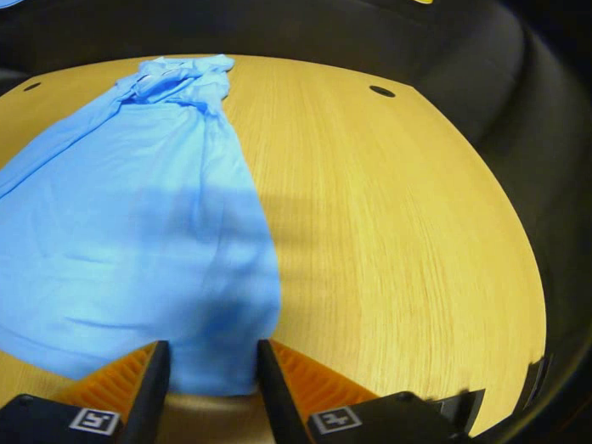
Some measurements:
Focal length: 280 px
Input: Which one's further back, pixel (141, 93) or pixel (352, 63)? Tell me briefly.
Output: Of the two, pixel (141, 93) and pixel (352, 63), the farther is pixel (352, 63).
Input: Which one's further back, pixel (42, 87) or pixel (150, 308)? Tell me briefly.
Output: Of the two, pixel (42, 87) and pixel (150, 308), the farther is pixel (42, 87).
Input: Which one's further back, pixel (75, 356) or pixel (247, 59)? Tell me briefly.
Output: Of the two, pixel (75, 356) and pixel (247, 59), the farther is pixel (247, 59).
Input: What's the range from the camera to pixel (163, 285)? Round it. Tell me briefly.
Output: Relative to the camera, pixel (163, 285) sits at a depth of 15 cm.
